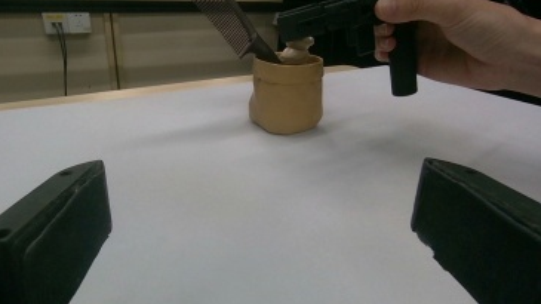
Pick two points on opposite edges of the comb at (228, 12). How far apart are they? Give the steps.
Real size ≈ 3.0 cm
Edge pixels: (214, 26), (237, 5)
Apparent size = √((237 - 214)² + (26 - 5)²) = 31 px
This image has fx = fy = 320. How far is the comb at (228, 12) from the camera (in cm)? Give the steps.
Depth = focal length · real size / apparent size = 320 · 3.0 / 31 = 31.0 cm
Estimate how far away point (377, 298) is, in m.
0.18
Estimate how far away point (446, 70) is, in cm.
28.9
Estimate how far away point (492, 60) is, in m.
0.25
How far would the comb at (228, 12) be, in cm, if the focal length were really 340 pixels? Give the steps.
Depth = focal length · real size / apparent size = 340 · 3.0 / 31 = 32.9 cm
